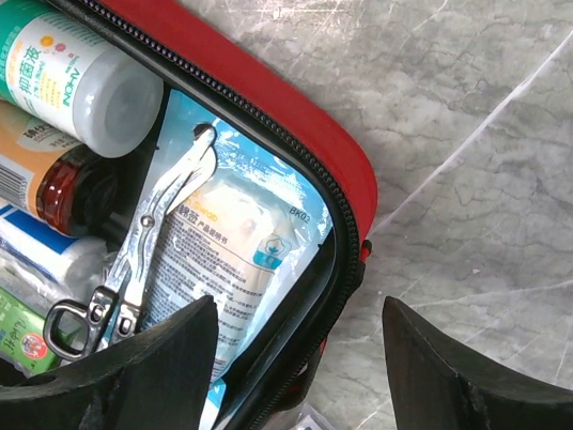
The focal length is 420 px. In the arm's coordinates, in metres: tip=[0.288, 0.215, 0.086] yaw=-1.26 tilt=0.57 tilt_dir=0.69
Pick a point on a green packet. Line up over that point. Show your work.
Green packet: at (8, 325)
Going straight down, the gripper lands at: (337, 245)
Gap right in the image ≈ -0.174 m
Gap up in the image ≈ -0.046 m
Image right, in the arm's axes = (cos(yaw), sin(yaw)) = (cos(-1.26), sin(-1.26)) = (0.306, -0.952)
Image up, in the arm's axes = (-sin(yaw), cos(yaw)) = (0.952, 0.306)
Move = gap right × image right + gap up × image up = -0.174 × (0.306, -0.952) + (-0.046) × (0.952, 0.306) = (-0.097, 0.152) m
Target = tip + move = (0.288, 0.215) + (-0.097, 0.152) = (0.191, 0.367) m
Distance to move = √((-0.097)² + 0.152²) = 0.180 m
Lined up to begin with (within 0.02 m)? 0.180 ≥ 0.02, so no
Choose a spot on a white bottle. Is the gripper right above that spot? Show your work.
White bottle: at (31, 58)
Going straight down, the gripper lands at: (337, 245)
Gap right in the image ≈ -0.106 m
Gap up in the image ≈ 0.085 m
Image right, in the arm's axes = (cos(yaw), sin(yaw)) = (cos(-1.26), sin(-1.26)) = (0.306, -0.952)
Image up, in the arm's axes = (-sin(yaw), cos(yaw)) = (0.952, 0.306)
Move = gap right × image right + gap up × image up = -0.106 × (0.306, -0.952) + 0.085 × (0.952, 0.306) = (0.048, 0.127) m
Target = tip + move = (0.288, 0.215) + (0.048, 0.127) = (0.336, 0.342) m
Distance to move = √(0.048² + 0.127²) = 0.136 m
Lined up (within 0.02 m)? 0.136 ≥ 0.02, so no
